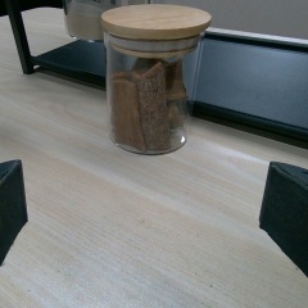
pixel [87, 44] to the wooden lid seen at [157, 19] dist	22.9 cm
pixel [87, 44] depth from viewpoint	36.5 cm
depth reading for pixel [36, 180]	17.6 cm
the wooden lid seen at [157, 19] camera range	16.5 cm
